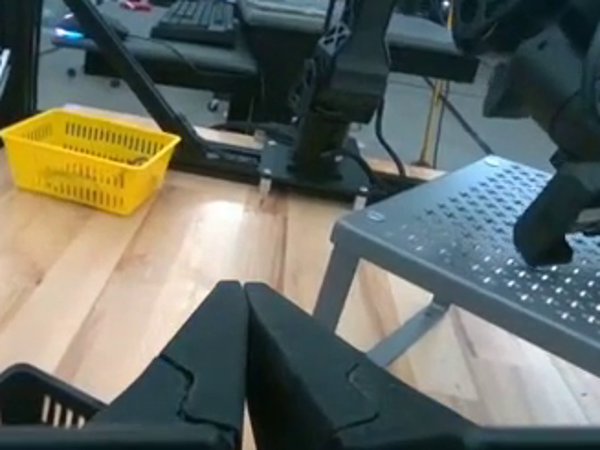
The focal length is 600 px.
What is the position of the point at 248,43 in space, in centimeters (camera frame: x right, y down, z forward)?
(-9.3, -32.0, 103.8)

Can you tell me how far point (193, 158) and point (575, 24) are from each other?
42.7cm

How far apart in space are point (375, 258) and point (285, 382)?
0.717ft

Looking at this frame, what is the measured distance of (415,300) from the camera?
535mm

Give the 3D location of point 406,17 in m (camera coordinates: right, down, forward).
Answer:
(0.189, -0.381, 1.128)

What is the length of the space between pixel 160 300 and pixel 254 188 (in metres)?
0.265

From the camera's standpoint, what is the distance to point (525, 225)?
0.305 metres

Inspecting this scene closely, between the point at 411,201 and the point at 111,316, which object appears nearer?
the point at 411,201

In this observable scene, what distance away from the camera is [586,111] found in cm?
34.3

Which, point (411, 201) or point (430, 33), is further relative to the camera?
point (430, 33)

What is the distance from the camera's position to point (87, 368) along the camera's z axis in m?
0.361

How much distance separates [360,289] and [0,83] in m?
0.447

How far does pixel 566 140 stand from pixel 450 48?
754mm

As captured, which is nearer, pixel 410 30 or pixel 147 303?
pixel 147 303

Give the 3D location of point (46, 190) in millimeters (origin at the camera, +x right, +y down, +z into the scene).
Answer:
(-247, -34, 550)

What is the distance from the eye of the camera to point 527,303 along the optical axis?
26.8 centimetres

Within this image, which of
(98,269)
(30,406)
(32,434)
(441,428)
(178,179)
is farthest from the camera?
(178,179)

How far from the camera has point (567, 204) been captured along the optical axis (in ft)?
0.936

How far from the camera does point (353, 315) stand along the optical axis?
1.608 feet

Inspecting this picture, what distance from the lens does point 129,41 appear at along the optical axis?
1016 mm

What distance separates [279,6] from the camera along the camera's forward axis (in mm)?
1074

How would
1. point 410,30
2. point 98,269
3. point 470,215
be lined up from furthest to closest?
point 410,30, point 98,269, point 470,215

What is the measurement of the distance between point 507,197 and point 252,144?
0.457 metres
